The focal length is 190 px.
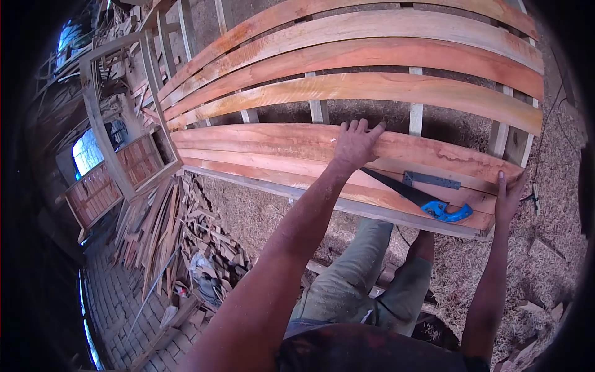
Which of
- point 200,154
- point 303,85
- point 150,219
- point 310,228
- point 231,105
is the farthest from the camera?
point 150,219

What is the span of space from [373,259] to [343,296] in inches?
5.72

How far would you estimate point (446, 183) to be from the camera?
0.45 meters

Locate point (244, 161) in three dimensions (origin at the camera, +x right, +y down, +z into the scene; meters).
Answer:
(-0.274, -0.135, 0.859)

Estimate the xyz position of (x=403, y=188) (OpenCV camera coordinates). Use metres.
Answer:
(0.315, -0.008, 0.541)

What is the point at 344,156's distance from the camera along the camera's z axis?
0.44m

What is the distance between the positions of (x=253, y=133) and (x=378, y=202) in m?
0.53

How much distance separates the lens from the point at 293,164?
718mm

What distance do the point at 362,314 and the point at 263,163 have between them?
683 millimetres

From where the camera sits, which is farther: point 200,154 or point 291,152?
point 200,154

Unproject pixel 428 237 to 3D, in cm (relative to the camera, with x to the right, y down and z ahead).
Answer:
(54.1, 20.1, 67.5)

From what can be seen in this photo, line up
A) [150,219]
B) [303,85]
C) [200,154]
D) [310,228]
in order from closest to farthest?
[310,228] < [303,85] < [200,154] < [150,219]

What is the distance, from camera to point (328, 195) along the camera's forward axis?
376 millimetres

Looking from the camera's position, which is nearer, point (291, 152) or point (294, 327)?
point (294, 327)

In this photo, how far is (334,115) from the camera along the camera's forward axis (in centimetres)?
87.8

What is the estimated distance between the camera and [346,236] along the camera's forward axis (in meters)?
1.24

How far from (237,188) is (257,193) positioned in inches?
8.02

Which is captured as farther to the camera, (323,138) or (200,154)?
(200,154)

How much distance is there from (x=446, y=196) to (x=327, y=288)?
453mm

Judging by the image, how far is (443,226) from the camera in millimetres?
517

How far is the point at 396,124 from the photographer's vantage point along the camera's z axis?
0.75 m

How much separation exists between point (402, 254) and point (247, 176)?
3.460 ft

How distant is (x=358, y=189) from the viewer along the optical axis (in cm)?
64.4
